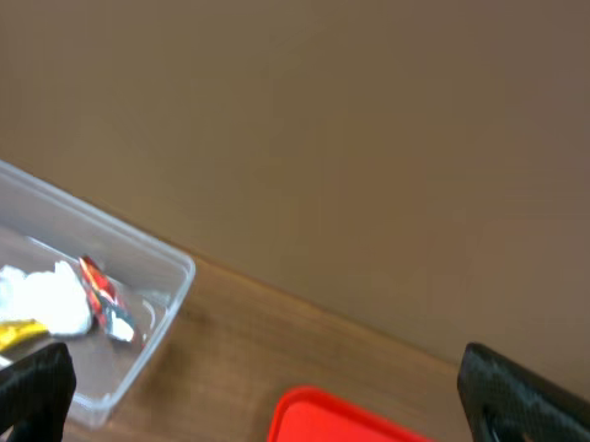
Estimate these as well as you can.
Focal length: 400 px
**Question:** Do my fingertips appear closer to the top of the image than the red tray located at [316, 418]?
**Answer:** Yes.

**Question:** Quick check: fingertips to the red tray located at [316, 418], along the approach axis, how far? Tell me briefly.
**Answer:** 25.5 centimetres in the pointing direction.

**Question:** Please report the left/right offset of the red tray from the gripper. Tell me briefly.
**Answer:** 5.6 centimetres right or so.

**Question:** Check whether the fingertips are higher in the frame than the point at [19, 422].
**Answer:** Yes.

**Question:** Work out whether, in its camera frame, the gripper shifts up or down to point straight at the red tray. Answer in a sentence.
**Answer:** It has to go down to point at the red tray.

